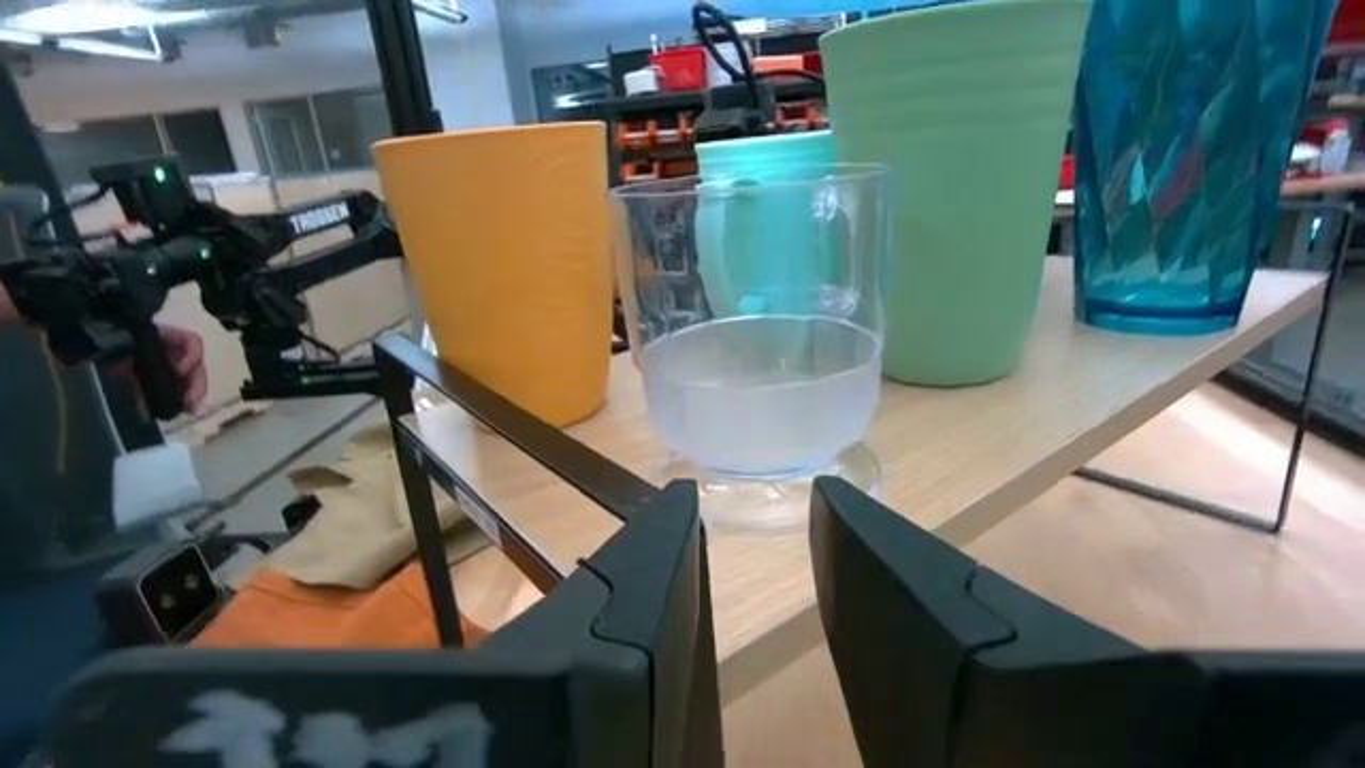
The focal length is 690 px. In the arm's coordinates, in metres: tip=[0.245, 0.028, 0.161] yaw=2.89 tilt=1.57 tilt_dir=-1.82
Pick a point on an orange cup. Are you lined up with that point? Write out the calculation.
Orange cup: at (495, 193)
Where the gripper would land if it went straight down: below the image
Error right in the image: about -0.065 m
Error up in the image: about 0.123 m
Image right, in the arm's axes = (cos(yaw), sin(yaw)) = (cos(2.89), sin(2.89)) = (-0.969, 0.249)
Image up, in the arm's axes = (-sin(yaw), cos(yaw)) = (-0.249, -0.969)
Move = error right * image right + error up * image up = -0.065 * (-0.969, 0.249) + 0.123 * (-0.249, -0.969) = (0.032, -0.135) m
Target = tip + move = (0.245, 0.028) + (0.032, -0.135) = (0.277, -0.107) m
Length of the move = sqrt(0.032^2 + (-0.135)^2) = 0.139 m
Lined up (within 0.02 m)? 0.139 >= 0.02, so no
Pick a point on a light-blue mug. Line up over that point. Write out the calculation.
Light-blue mug: at (764, 254)
Where the gripper would land if it went straight down: below the image
Error right in the image: about 0.011 m
Error up in the image: about 0.074 m
Image right, in the arm's axes = (cos(yaw), sin(yaw)) = (cos(2.89), sin(2.89)) = (-0.969, 0.249)
Image up, in the arm's axes = (-sin(yaw), cos(yaw)) = (-0.249, -0.969)
Move = error right * image right + error up * image up = 0.011 * (-0.969, 0.249) + 0.074 * (-0.249, -0.969) = (-0.029, -0.069) m
Target = tip + move = (0.245, 0.028) + (-0.029, -0.069) = (0.216, -0.041) m
Length of the move = sqrt((-0.029)^2 + (-0.069)^2) = 0.075 m
Lined up already (within 0.02 m)? 0.075 >= 0.02, so no
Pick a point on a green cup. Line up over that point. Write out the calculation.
Green cup: at (950, 75)
Where the gripper would land if it went straight down: below the image
Error right in the image: about 0.076 m
Error up in the image: about 0.132 m
Image right, in the arm's axes = (cos(yaw), sin(yaw)) = (cos(2.89), sin(2.89)) = (-0.969, 0.249)
Image up, in the arm's axes = (-sin(yaw), cos(yaw)) = (-0.249, -0.969)
Move = error right * image right + error up * image up = 0.076 * (-0.969, 0.249) + 0.132 * (-0.249, -0.969) = (-0.107, -0.109) m
Target = tip + move = (0.245, 0.028) + (-0.107, -0.109) = (0.138, -0.081) m
Length of the move = sqrt((-0.107)^2 + (-0.109)^2) = 0.153 m
Lined up already (within 0.02 m)? 0.153 >= 0.02, so no
